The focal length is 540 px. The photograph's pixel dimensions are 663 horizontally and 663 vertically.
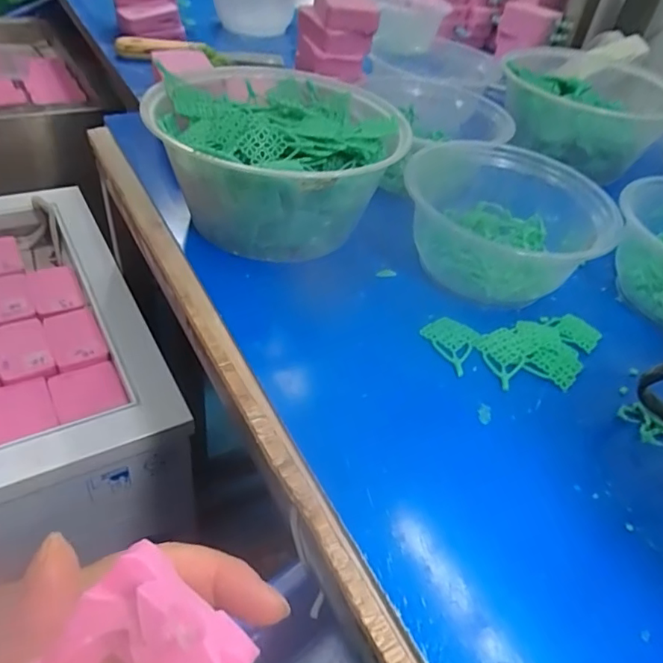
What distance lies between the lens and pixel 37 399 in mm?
476

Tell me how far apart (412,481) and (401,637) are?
71 millimetres

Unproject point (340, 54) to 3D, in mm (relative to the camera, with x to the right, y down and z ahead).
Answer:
(7, -235, 461)

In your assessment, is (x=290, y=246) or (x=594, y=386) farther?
(x=290, y=246)

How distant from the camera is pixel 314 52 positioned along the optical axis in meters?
0.450

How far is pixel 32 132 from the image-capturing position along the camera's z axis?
681 mm

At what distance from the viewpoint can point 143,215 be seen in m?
0.383

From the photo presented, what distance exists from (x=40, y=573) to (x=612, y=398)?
286 millimetres

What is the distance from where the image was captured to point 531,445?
0.899 feet

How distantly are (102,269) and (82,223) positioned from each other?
8.0cm

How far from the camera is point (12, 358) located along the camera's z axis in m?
0.486

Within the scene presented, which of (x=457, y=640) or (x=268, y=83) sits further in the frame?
(x=268, y=83)

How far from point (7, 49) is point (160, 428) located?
754 millimetres

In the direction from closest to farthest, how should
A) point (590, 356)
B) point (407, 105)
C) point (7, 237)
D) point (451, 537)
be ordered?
point (451, 537) → point (590, 356) → point (407, 105) → point (7, 237)

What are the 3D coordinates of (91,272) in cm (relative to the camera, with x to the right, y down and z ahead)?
(-25.6, -6.2, 57.8)

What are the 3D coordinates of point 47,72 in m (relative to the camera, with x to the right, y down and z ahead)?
(-0.428, -0.390, 0.818)

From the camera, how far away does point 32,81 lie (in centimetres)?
79.1

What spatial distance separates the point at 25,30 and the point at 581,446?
1063 mm

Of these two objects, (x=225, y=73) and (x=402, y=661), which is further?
(x=225, y=73)

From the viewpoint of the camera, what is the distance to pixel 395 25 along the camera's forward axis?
0.636 m

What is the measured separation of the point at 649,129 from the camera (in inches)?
18.10

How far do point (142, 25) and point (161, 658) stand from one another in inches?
26.32

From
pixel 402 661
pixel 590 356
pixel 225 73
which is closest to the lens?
pixel 402 661
